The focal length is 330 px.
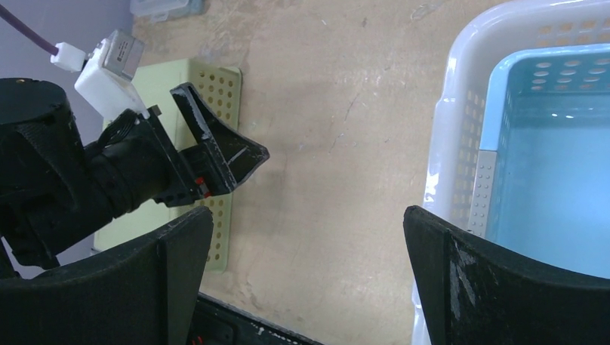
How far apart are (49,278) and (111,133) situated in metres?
0.245

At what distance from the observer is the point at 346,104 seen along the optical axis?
37.2 cm

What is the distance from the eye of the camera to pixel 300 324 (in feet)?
1.277

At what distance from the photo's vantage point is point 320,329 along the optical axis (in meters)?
0.374

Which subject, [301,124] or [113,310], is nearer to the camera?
[113,310]

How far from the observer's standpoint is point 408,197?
1.079 ft

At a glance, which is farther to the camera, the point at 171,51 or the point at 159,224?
the point at 171,51

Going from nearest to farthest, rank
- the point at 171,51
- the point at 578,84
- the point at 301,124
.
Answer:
the point at 578,84 → the point at 301,124 → the point at 171,51

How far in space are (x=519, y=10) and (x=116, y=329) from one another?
254mm

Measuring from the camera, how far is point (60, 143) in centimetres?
20.2

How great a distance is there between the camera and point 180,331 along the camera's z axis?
11.3cm

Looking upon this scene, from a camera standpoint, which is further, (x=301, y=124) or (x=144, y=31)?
(x=144, y=31)

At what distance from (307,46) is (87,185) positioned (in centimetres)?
28.5

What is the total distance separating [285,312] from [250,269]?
73mm

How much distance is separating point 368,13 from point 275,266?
12.52 inches

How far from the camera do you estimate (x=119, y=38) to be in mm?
273

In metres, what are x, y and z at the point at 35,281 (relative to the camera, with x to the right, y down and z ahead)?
(-0.052, 0.021, 0.063)

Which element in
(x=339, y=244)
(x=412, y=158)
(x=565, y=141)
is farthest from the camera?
(x=339, y=244)

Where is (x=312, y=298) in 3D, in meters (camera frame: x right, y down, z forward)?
(0.009, 0.149, 0.382)

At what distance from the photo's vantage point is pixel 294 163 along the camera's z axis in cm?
40.6

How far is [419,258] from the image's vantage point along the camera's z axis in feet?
0.421

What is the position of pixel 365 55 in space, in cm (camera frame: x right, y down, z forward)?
(6.6, -12.9, 36.3)

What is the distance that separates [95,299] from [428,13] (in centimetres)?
36.1
